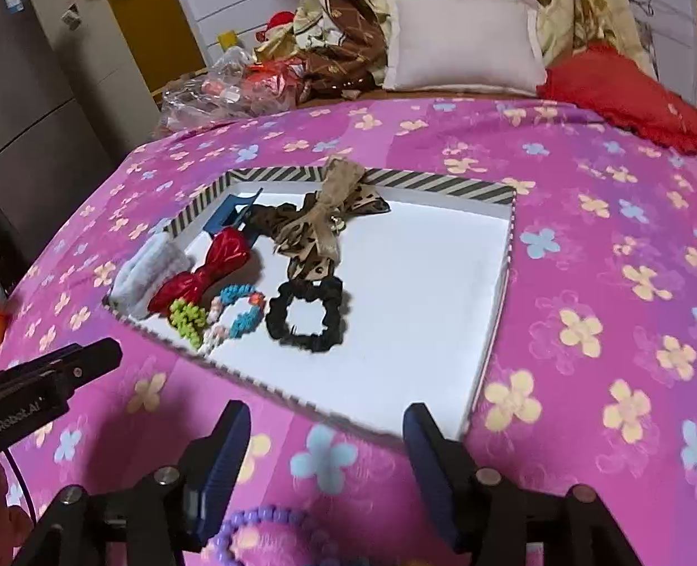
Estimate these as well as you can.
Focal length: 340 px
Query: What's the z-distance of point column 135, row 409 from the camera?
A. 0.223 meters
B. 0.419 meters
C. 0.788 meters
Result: A
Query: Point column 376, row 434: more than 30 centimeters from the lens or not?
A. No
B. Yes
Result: A
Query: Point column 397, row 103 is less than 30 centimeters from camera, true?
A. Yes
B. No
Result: B
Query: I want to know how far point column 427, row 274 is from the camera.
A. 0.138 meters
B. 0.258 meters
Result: B
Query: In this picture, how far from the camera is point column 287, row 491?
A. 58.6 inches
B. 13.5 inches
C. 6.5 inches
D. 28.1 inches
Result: C
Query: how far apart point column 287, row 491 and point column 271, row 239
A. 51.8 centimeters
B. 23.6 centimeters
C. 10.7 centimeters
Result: B
